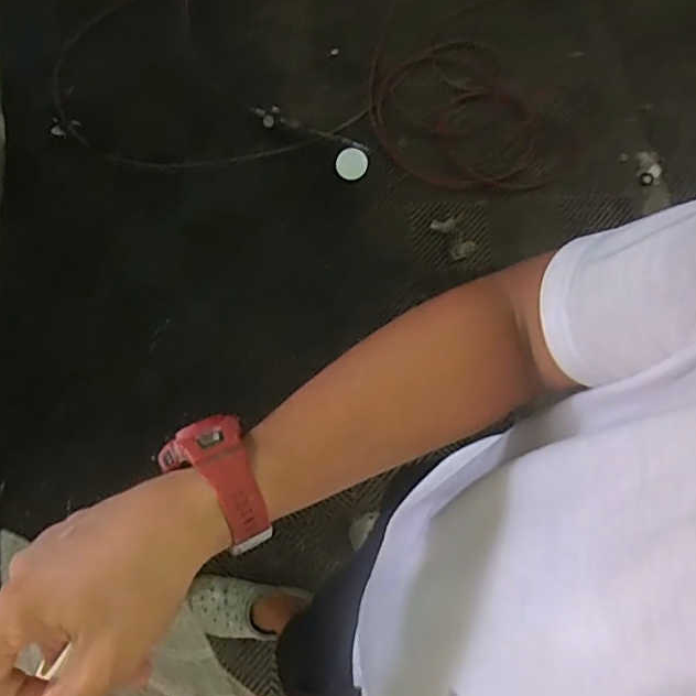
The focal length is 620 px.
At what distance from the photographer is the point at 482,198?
5.168 feet

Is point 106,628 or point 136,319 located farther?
point 136,319

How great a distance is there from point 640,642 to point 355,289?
1512mm

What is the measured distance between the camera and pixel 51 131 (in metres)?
1.61

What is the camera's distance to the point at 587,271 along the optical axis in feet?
1.10

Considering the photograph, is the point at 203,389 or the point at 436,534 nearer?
the point at 436,534

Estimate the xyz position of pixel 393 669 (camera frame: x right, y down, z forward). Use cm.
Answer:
(2.8, 20.7, 41.2)

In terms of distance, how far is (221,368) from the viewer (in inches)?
70.42

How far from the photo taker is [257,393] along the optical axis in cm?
186.0

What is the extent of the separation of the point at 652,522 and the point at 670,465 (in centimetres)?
2.4

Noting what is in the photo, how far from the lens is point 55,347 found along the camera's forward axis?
162.0 cm

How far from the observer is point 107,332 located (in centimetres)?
166.3

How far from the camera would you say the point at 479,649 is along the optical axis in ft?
1.12

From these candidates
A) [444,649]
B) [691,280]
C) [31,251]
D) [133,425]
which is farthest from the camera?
[133,425]

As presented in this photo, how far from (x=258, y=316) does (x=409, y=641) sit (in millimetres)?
1414

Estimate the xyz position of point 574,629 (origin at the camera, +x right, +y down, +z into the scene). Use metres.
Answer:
(0.098, 0.123, 0.285)

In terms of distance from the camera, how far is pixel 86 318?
5.388ft

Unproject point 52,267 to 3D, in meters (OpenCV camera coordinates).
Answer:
(-0.800, -0.220, 1.594)

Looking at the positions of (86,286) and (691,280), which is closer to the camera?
(691,280)

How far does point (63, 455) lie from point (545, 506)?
1.57 meters

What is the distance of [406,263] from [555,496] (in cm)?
139.0

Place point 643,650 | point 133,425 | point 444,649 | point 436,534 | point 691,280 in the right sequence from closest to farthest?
point 643,650
point 691,280
point 444,649
point 436,534
point 133,425

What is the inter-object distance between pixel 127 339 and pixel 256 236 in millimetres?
470
